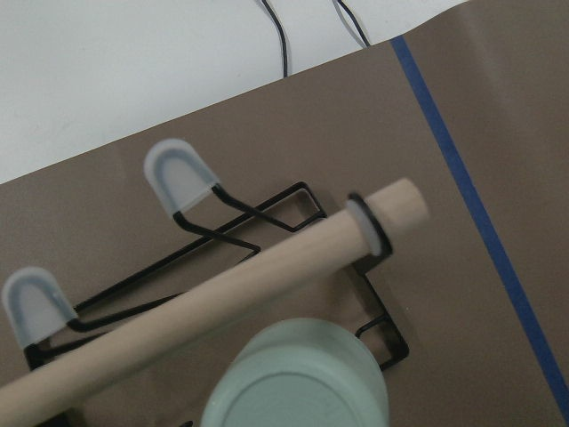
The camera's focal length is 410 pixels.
Which is closer: the wooden dowel at (222,293), the point at (397,32)? The wooden dowel at (222,293).
I'd like to know the distance between the wooden dowel at (222,293) and the point at (108,213). Give it in cm. Round it. 24 cm.
How far back from the lens is the point at (285,120) (cm)? Round it. 31 cm.
